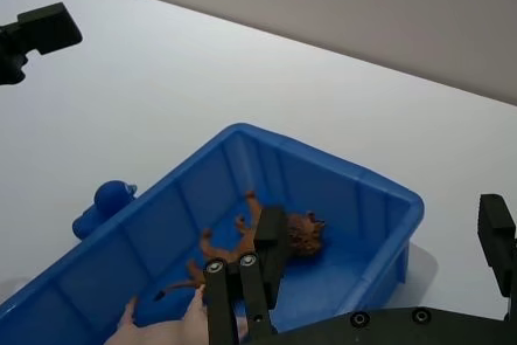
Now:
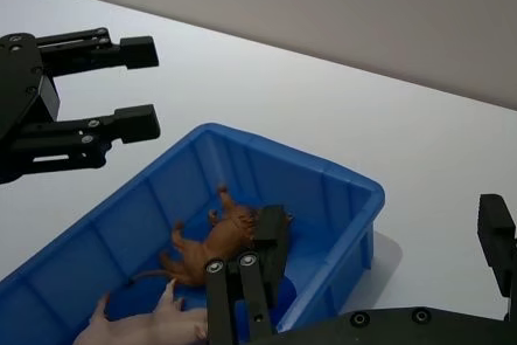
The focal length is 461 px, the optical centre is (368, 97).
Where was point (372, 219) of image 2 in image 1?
[411, 232]
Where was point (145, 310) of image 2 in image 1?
[174, 317]
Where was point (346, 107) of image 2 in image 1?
[377, 108]
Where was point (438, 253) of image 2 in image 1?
[476, 268]
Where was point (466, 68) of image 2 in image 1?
[504, 72]
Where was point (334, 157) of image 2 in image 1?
[366, 161]
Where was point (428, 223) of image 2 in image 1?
[465, 236]
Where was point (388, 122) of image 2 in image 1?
[421, 126]
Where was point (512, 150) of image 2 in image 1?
out of view
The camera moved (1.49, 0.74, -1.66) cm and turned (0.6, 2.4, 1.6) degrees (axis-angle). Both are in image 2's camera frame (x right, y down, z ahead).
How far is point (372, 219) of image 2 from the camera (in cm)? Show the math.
Match in image 1: (411, 232)
Lens distortion: small
With the camera's turn undone = (411, 232) rotated by (-0.6, -2.4, -1.6) degrees = (396, 236)
Shift in x = 396 − 372 = 24 px
Pixels from centre = 396 − 368 = 28 px
Depth = (focal length × move right − pixels from centre × move ahead) ÷ shift = (461 × 1.49 − 28 × (-1.66)) ÷ 24 = (686.89 − (-46.48)) ÷ 24 = 733.37 ÷ 24 = 30.6 cm
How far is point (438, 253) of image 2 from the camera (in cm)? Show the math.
Match in image 1: (476, 268)
Lens distortion: small
With the camera's turn undone = (476, 268) rotated by (-0.6, -2.4, -1.6) degrees = (461, 269)
Shift in x = 461 − 438 = 23 px
Pixels from centre = 461 − 368 = 93 px
Depth = (focal length × move right − pixels from centre × move ahead) ÷ shift = (461 × 1.49 − 93 × (-1.66)) ÷ 23 = (686.89 − (-154.38)) ÷ 23 = 841.27 ÷ 23 = 36.6 cm
